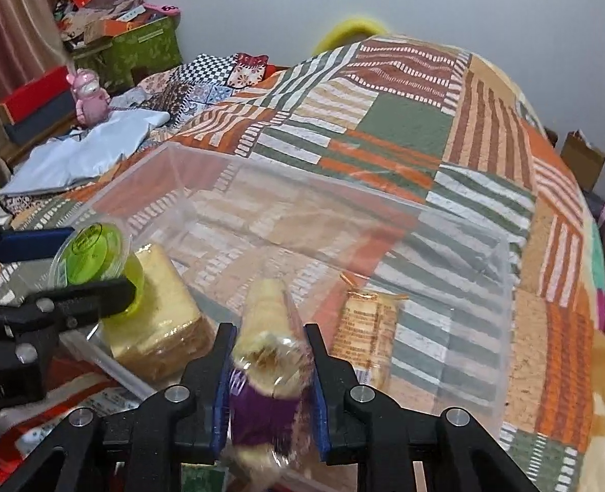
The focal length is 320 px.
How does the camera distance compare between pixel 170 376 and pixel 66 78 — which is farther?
pixel 66 78

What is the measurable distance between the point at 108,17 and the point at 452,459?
6.423ft

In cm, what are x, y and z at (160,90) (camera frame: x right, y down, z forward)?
(-44.8, -51.8, 87.5)

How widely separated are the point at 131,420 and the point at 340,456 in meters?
0.05

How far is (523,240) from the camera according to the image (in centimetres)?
26.8

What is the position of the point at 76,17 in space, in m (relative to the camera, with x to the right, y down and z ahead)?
(-1.173, -1.290, 1.048)

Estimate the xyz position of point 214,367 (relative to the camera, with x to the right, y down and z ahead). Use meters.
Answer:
(-0.025, 0.036, 0.086)

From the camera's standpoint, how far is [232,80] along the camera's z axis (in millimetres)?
831

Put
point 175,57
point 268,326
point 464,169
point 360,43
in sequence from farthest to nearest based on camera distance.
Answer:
point 175,57, point 360,43, point 464,169, point 268,326

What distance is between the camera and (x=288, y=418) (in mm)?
83

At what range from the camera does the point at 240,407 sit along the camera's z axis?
84mm

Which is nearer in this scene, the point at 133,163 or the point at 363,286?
the point at 363,286

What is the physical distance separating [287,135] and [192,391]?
31.6cm

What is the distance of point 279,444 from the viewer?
82mm

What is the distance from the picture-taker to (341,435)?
0.07 meters

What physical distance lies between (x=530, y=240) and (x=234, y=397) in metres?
0.32

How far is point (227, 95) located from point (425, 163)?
0.71 meters

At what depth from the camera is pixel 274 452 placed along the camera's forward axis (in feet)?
0.27

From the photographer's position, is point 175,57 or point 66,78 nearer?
point 66,78

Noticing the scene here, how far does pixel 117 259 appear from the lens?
130 millimetres

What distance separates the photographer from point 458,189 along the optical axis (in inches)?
11.62

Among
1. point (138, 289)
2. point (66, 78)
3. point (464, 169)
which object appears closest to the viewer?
point (138, 289)

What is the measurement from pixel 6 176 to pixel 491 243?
1.44 meters
